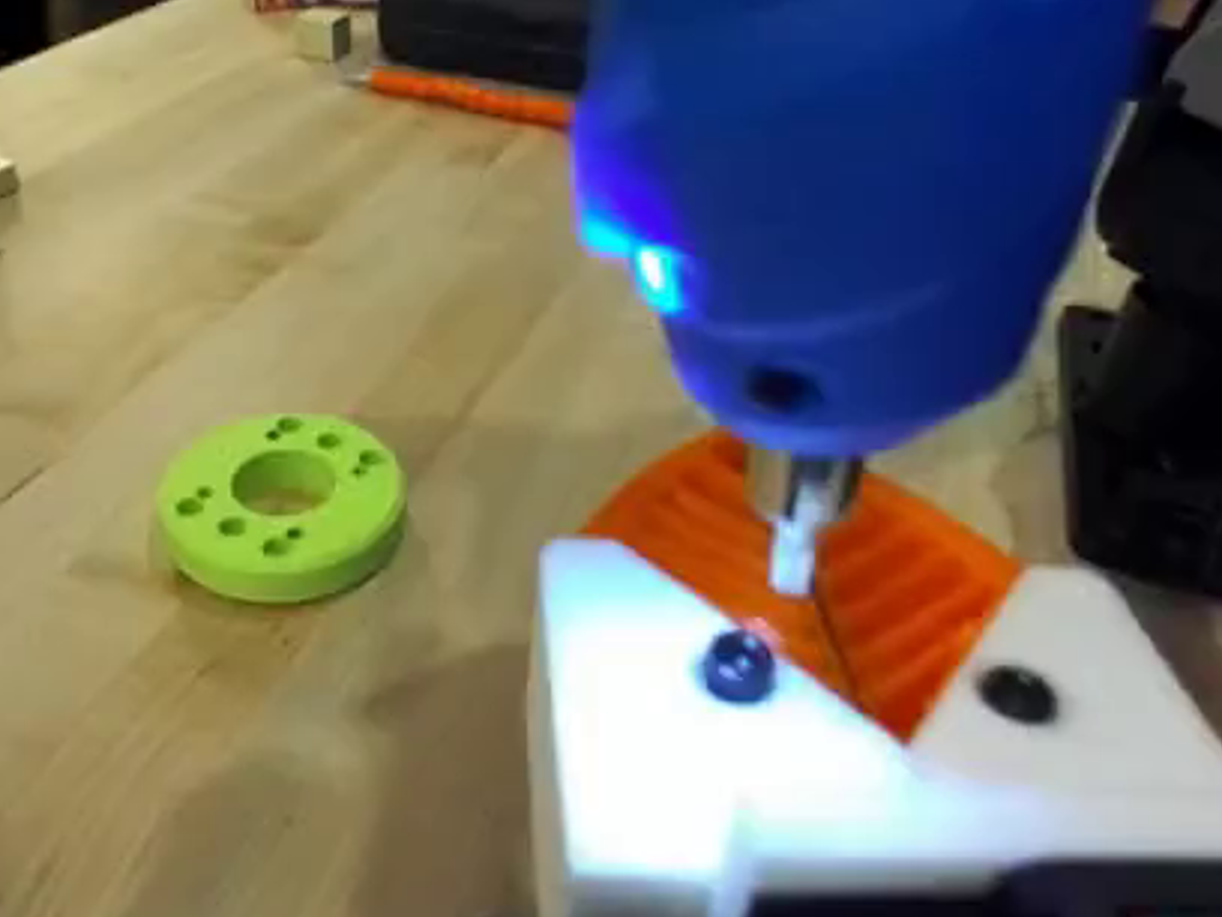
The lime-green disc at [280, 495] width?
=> 9 cm
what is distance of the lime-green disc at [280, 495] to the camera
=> 41 cm
